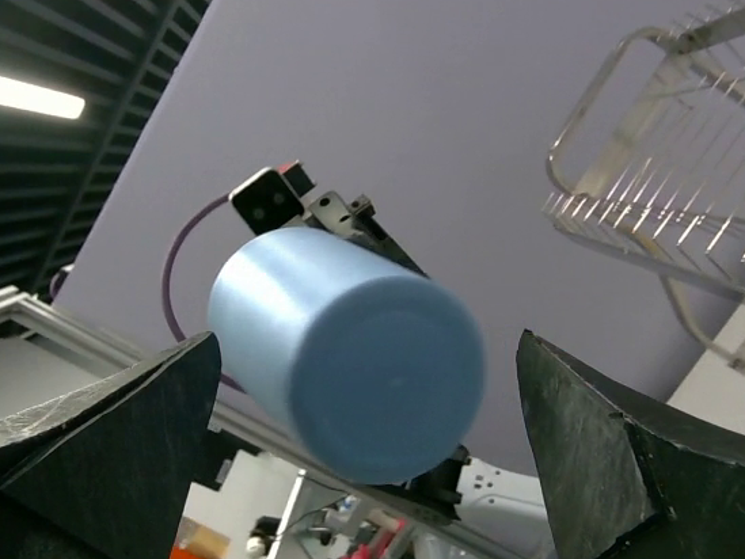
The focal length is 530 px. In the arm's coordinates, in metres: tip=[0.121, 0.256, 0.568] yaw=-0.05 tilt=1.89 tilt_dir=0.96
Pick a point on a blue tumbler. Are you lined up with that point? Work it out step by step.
Blue tumbler: at (352, 348)
Going straight down, the gripper lands at: (377, 353)
Gap right in the image ≈ 0.000 m
Gap up in the image ≈ -0.006 m
Image right, in the arm's axes = (cos(yaw), sin(yaw)) = (cos(-0.05), sin(-0.05)) = (0.999, -0.050)
Image up, in the arm's axes = (-sin(yaw), cos(yaw)) = (0.050, 0.999)
Move = gap right × image right + gap up × image up = 0.000 × (0.999, -0.050) + (-0.006) × (0.050, 0.999) = (0.000, -0.006) m
Target = tip + move = (0.121, 0.256) + (0.000, -0.006) = (0.121, 0.250) m
Distance to move = √(0.000² + (-0.006)²) = 0.006 m
Lined up (within 0.02 m)? 0.006 < 0.02, so yes
